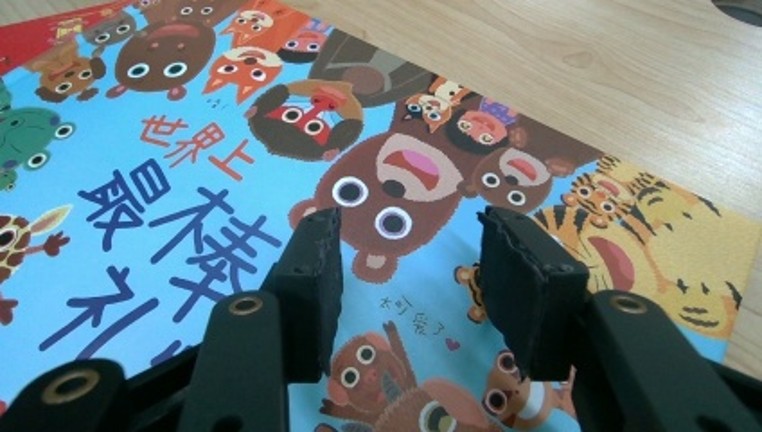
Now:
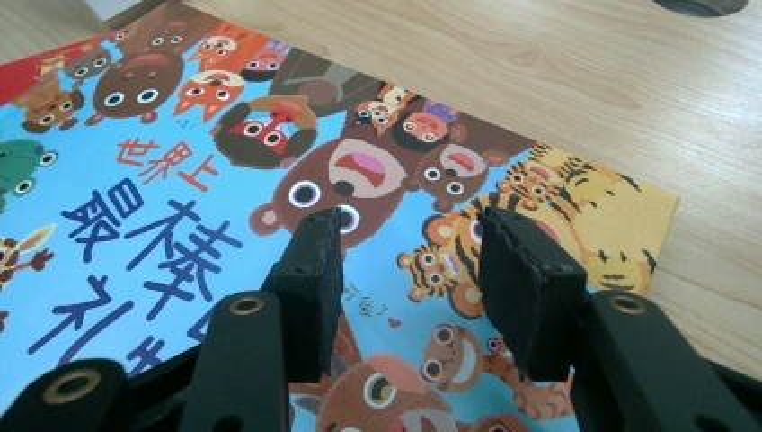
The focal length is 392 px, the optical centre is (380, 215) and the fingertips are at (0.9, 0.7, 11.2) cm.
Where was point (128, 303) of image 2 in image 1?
[153, 300]
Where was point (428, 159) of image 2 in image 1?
[486, 163]
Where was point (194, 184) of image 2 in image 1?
[227, 171]
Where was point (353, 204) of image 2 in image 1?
[404, 207]
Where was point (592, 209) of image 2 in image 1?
[668, 232]
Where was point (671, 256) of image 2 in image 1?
[755, 292]
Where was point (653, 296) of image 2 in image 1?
[735, 335]
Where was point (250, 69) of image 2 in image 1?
[288, 49]
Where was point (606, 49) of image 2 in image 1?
[666, 55]
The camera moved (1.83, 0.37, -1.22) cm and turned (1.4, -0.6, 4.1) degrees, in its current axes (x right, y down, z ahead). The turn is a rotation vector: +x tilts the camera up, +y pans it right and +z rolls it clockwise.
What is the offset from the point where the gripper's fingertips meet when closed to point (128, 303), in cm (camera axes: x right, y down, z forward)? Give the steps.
In image 1: (153, 300)
Lens distortion: small
With the camera's turn undone = (153, 300) rotated by (-1.4, 0.6, -4.1) degrees = (164, 325)
Parallax in x = 164 - 128 = 36 px
Pixels from centre = 164 - 380 = -216 px
Depth = (focal length · move right - pixels from centre · move ahead) / parallax = (392 · 1.83 - (-216) · (-1.22)) / 36 = (717.36 - 263.52) / 36 = 453.84 / 36 = 12.6 cm
Right of the camera = (x - centre x) · depth / focal length = (128 - 380) · 12.6 / 392 = -8.1 cm
Down from the camera = (y - centre y) · depth / focal length = (303 - 215) · 12.6 / 392 = 2.8 cm
From the fingertips = (right, down, depth) - fingertips = (-8.1, 2.8, 12.6) - (0.9, 0.7, 11.2) = (-9.0, 2.1, 1.4) cm
Between the fingers? no
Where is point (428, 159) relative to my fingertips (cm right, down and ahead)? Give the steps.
In image 1: (486, 163)
Lens distortion: small
With the camera's turn undone = (486, 163) rotated by (-1.4, 0.6, -4.1) degrees = (486, 165)
Parallax in x = 486 - 428 = 58 px
Pixels from centre = 486 - 380 = 106 px
Depth = (focal length · move right - pixels from centre · move ahead) / parallax = (392 · 1.83 - 106 · (-1.22)) / 58 = (717.36 - (-129.32)) / 58 = 846.68 / 58 = 14.6 cm
Right of the camera = (x - centre x) · depth / focal length = (428 - 380) · 14.6 / 392 = 1.8 cm
Down from the camera = (y - centre y) · depth / focal length = (159 - 215) · 14.6 / 392 = -2.1 cm
From the fingertips = (right, down, depth) - fingertips = (1.8, -2.1, 14.6) - (0.9, 0.7, 11.2) = (0.9, -2.8, 3.4) cm
Between the fingers? no
